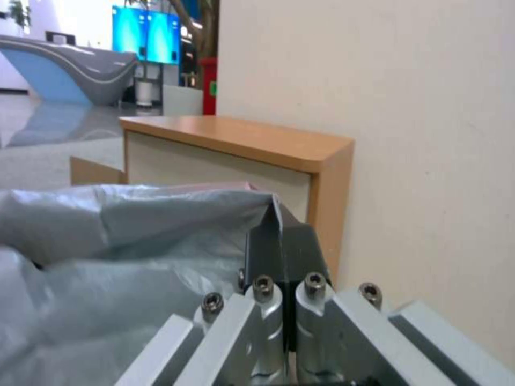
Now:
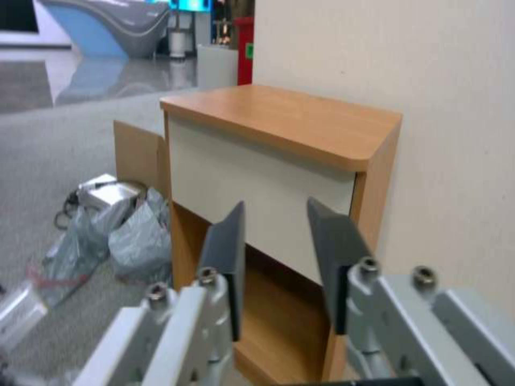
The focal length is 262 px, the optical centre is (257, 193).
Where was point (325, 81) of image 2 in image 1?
[285, 112]
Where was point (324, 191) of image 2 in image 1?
[282, 196]
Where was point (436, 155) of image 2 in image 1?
[386, 176]
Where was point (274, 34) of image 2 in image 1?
[237, 70]
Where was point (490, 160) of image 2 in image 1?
[430, 177]
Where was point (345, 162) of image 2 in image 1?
[299, 163]
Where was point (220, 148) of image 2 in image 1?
[181, 164]
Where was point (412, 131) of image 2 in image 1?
[363, 154]
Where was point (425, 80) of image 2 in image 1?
[372, 109]
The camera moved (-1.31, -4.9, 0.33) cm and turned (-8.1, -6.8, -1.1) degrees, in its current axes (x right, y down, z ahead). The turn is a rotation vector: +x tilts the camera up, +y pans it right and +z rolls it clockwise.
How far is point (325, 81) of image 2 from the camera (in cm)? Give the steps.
Match in image 1: (285, 112)
Lens distortion: small, but non-square pixels can throw off triangulation
Depth by eye ≈ 69.4 cm
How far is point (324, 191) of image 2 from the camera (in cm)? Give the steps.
Match in image 1: (282, 196)
Lens distortion: small
Without the rotation = (282, 196) rotated by (8.1, 6.8, 1.1) degrees = (315, 159)
Disparity in y = 159 − 191 = -32 px
Pixels from centre = 159 − 193 = -34 px
Depth = (focal length × move down − pixels from centre × move ahead) / disparity = (262 × (-4.9) − (-34) × 0.33) / (-32) = (-1283.8 − (-11.22)) / (-32) = -1272.58 / (-32) = 39.8 cm
